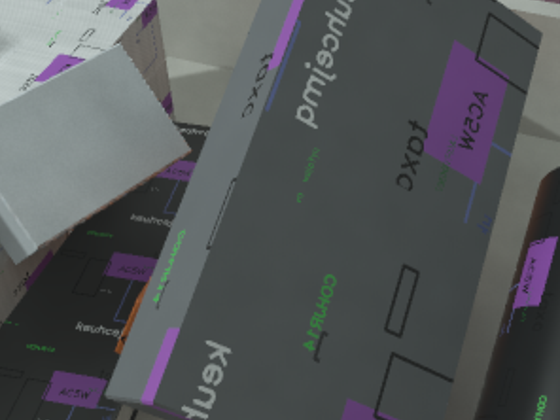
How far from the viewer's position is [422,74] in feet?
0.982

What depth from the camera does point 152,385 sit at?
248 millimetres

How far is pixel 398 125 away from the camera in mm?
292

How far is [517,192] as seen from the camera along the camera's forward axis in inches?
17.23

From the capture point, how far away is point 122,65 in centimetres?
35.9

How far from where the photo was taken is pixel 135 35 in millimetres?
413

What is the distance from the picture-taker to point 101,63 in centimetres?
35.5

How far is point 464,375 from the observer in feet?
1.204

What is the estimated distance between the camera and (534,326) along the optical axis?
0.277 meters
